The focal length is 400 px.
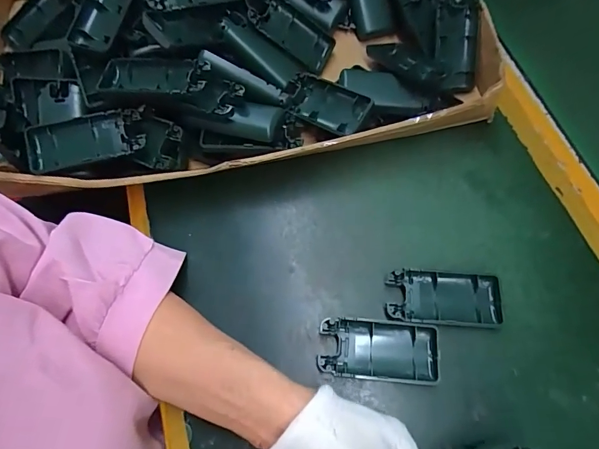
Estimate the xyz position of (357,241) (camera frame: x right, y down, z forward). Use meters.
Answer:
(0.053, 0.015, 0.360)

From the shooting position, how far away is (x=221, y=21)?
39.1 centimetres

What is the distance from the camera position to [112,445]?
0.800 ft

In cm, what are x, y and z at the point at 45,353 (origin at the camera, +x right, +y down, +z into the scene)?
(-14.8, 7.5, 23.5)

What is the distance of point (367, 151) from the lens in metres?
0.394

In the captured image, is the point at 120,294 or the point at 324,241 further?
the point at 324,241

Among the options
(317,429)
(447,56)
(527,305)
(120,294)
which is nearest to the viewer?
(317,429)

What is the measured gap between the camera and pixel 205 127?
371 mm

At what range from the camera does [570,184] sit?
36.7 cm

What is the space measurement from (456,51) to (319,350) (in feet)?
1.088

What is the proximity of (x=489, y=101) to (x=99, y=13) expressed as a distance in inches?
15.10

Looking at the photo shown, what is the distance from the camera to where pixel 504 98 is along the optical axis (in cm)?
38.7

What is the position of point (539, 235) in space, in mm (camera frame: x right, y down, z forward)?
(220, 10, 358)

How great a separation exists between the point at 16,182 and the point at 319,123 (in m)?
0.269

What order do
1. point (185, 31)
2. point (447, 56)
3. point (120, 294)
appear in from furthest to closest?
point (447, 56), point (185, 31), point (120, 294)

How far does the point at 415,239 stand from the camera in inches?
14.01

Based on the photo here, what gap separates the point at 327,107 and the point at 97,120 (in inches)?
8.26

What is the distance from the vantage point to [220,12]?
39.3 cm

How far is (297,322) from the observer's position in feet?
1.110

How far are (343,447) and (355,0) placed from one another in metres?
0.420

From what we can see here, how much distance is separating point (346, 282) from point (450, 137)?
182 mm

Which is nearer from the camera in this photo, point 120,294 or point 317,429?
point 317,429
